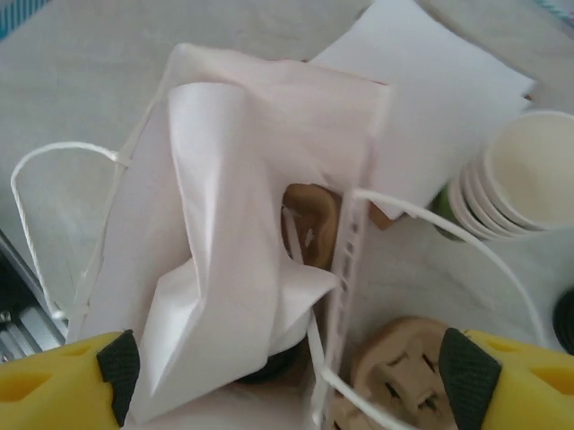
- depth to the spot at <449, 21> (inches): 18.3
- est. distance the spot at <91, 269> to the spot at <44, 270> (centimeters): 34.5
